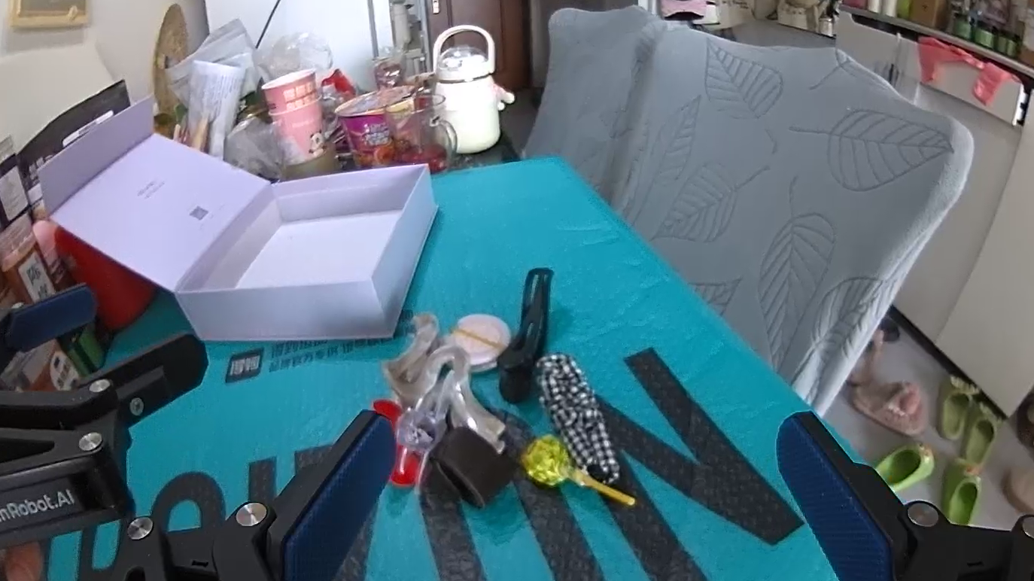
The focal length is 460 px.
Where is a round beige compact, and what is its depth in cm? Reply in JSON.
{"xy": [482, 339], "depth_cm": 33.6}
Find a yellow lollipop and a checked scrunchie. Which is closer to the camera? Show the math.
Yellow lollipop: pixel (548, 460), depth ≈ 24.3 cm
Checked scrunchie: pixel (579, 412), depth ≈ 27.3 cm
Comparison: 24.3 < 27.3
Closer to the camera: yellow lollipop
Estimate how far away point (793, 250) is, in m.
0.443
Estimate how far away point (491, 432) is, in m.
0.251
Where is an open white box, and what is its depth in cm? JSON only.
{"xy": [311, 261], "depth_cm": 43.9}
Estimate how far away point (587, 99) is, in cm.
89.1
